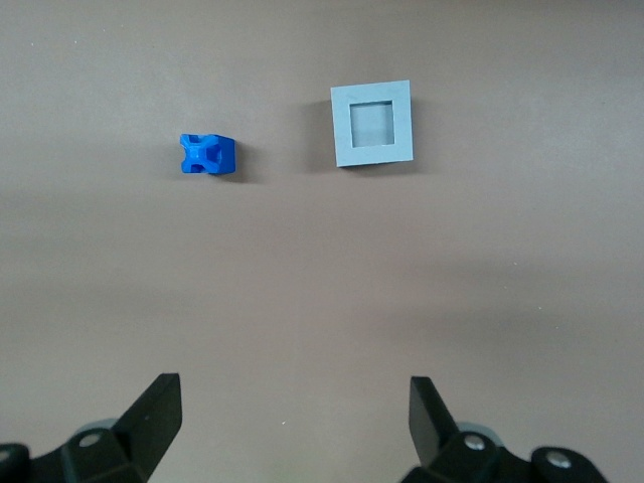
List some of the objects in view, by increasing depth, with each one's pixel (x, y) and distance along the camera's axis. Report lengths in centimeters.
1. blue plastic block: [372, 122]; 45.4 cm
2. blue plastic block: [214, 154]; 47.1 cm

